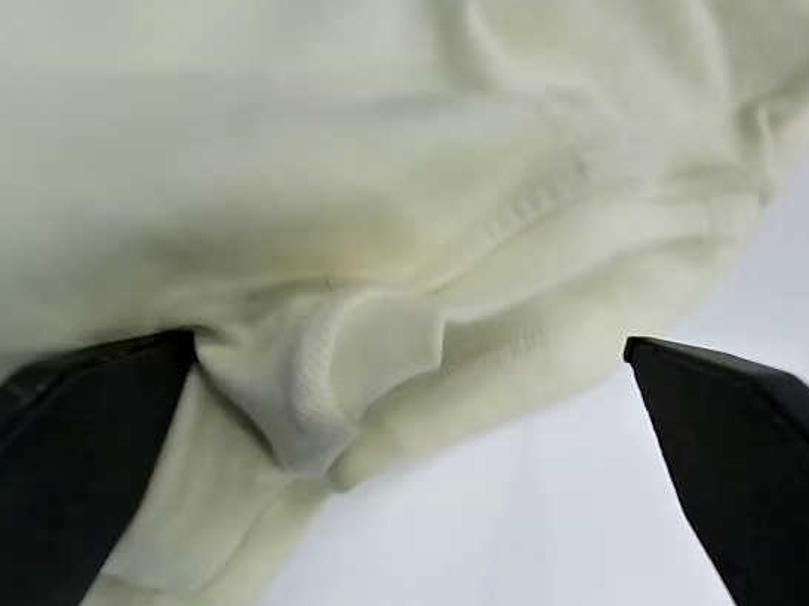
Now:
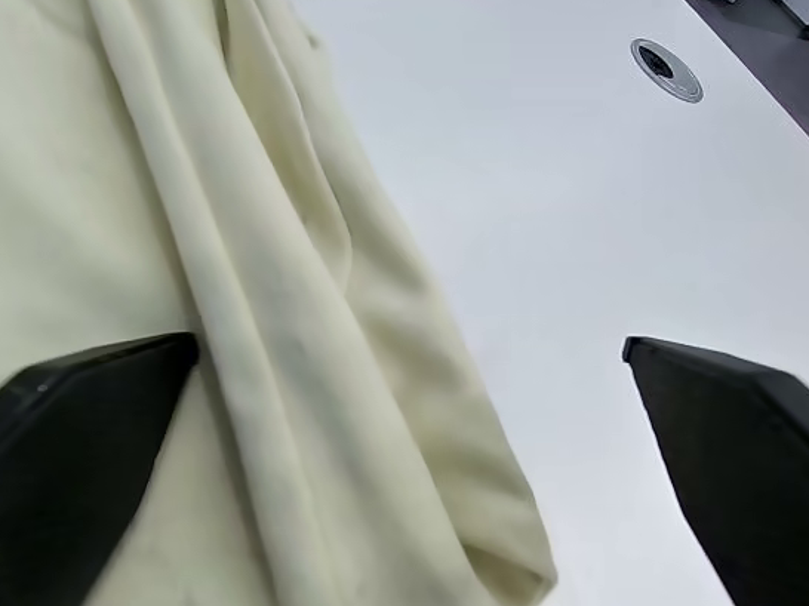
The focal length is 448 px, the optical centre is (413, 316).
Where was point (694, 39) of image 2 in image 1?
out of view
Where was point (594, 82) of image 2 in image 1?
out of view
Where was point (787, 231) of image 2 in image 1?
out of view
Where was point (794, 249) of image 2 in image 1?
out of view
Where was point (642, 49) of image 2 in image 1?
out of view
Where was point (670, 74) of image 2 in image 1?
out of view
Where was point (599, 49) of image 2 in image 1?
out of view
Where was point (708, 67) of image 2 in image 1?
out of view
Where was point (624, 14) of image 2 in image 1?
out of view
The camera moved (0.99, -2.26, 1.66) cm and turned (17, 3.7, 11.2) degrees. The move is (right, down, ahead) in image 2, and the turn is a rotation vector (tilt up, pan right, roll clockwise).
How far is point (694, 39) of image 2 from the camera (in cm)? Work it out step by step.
Match in image 1: out of view, so can't triangulate
Depth ≈ 35.5 cm
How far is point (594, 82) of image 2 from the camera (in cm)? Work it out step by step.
Match in image 1: out of view, so can't triangulate
Depth ≈ 25.5 cm
